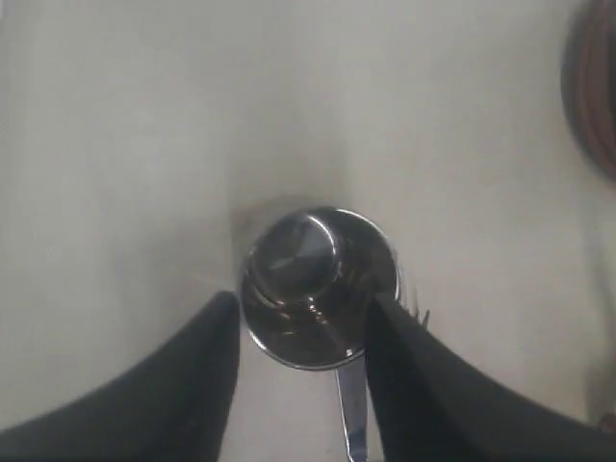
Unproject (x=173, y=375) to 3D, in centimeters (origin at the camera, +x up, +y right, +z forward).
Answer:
(-2.6, -2.1, 7.6)

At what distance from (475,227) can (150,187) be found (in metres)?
0.20

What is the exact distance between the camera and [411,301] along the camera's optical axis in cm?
29.8

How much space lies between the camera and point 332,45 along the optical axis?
11.10 inches

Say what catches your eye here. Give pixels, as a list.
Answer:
- cup [318,285]

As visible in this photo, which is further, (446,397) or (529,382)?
(529,382)

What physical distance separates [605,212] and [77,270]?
33.3cm

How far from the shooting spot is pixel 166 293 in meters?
0.27

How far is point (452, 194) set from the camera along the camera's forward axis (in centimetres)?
30.1

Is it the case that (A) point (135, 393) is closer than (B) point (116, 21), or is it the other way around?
(A) point (135, 393)

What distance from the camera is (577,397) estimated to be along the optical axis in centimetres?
31.9

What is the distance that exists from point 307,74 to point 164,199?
0.11 metres

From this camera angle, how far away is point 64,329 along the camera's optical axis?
0.26 metres

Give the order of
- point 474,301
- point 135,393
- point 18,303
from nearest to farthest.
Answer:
point 135,393 → point 18,303 → point 474,301

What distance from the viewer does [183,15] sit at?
0.27 meters

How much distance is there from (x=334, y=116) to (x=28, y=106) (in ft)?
0.55

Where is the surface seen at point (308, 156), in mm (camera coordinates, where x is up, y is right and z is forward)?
(32, 1, 283)

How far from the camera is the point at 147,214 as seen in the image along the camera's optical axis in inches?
10.53
